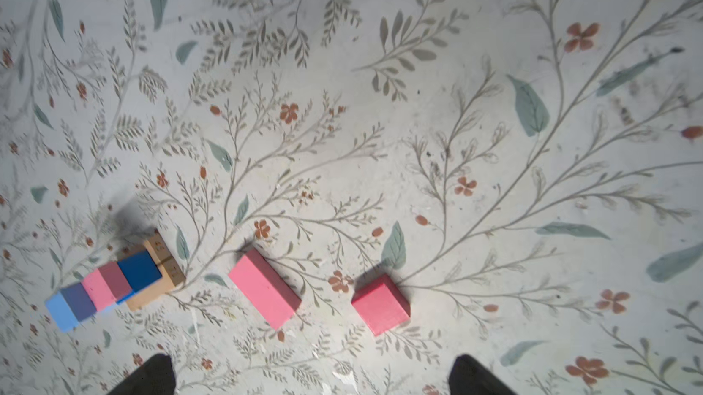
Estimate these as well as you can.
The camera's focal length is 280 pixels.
find the forward offset of the red cube at pixel [382, 306] from the fingertips along the approach axis
Approximately 0.088 m.
does the gripper need to shift left to line up with the red cube at pixel [382, 306]
True or false?
False.
